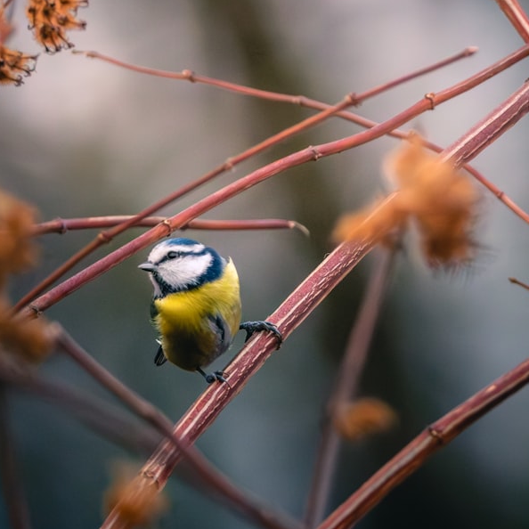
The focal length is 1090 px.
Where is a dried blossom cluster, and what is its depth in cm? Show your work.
Location: (423, 207)
Opposite edges: (343, 217), (476, 215)
Apparent span = √((476 - 343)² + (217 - 215)²) = 133 px
Physical span ≈ 5.3 cm
Depth = focal length × physical span / apparent span = 1090 × 5.3 / 133 = 43.4 cm
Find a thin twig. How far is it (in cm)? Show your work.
Location: (225, 166)
Opposite edges: (15, 305), (471, 48)
Apparent span = √((471 - 15)² + (305 - 48)²) = 523 px
Physical span ≈ 26.6 cm
Depth = focal length × physical span / apparent span = 1090 × 26.6 / 523 = 55.4 cm
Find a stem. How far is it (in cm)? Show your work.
Location: (347, 386)
Opposite edges: (307, 525), (387, 248)
Apparent span = √((387 - 307)² + (525 - 248)²) = 288 px
Physical span ≈ 11.9 cm
Depth = focal length × physical span / apparent span = 1090 × 11.9 / 288 = 45.0 cm
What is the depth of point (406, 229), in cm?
43.9
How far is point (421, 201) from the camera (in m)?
0.431
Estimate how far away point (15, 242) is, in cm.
43.1
